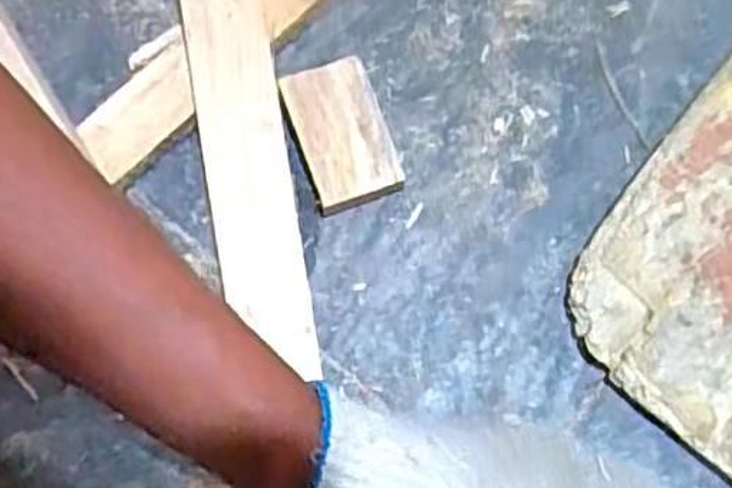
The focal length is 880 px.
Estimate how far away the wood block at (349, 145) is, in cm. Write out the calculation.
Edge pixels: (317, 67), (367, 202)
Physical span ≈ 7.1 cm
Span in the image = √((367 - 317)² + (202 - 67)²) = 144 px
Distance from the camera = focal length × physical span / span in the image = 880 × 7.1 / 144 = 43.4 cm
